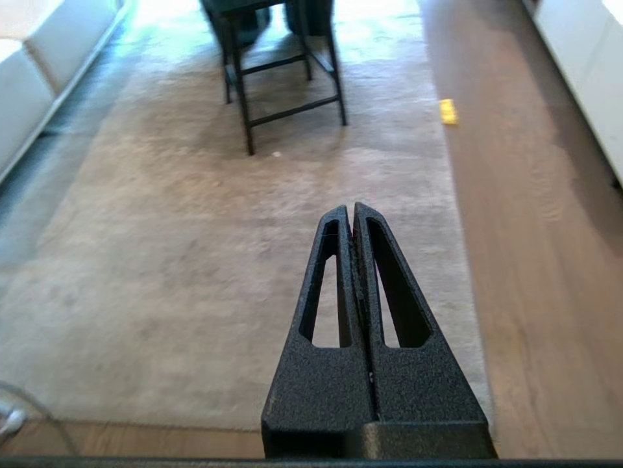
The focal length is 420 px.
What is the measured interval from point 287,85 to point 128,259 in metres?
1.016

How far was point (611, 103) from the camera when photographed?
4.316 ft

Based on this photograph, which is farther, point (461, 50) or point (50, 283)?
point (461, 50)

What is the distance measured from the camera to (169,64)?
210.6cm

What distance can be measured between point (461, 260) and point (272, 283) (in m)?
0.570

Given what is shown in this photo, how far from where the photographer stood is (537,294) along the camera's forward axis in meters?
1.178

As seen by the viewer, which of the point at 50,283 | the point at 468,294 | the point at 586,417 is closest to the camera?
the point at 586,417

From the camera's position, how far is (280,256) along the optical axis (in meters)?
1.327

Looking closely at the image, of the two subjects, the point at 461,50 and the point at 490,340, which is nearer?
the point at 490,340

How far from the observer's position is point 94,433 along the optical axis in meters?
1.051

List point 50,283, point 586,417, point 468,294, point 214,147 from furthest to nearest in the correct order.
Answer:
point 214,147
point 50,283
point 468,294
point 586,417

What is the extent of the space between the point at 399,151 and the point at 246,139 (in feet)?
1.979

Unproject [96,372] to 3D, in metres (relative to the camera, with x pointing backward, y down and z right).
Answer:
(-1.151, 0.380, -0.590)

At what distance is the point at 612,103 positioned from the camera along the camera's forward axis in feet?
4.290

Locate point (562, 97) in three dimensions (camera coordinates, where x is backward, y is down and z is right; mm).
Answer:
(-1717, -560, 1028)

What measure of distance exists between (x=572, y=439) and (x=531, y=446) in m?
0.098

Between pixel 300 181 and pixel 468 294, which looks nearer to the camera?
pixel 468 294

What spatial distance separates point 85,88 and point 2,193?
0.684 metres

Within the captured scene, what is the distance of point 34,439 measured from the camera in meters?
1.056

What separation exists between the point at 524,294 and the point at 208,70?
1.683 m

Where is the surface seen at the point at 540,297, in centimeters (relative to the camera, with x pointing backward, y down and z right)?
(-117.1, 17.8, 64.2)

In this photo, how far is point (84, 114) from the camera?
6.248 ft

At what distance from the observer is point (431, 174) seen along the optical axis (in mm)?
1491
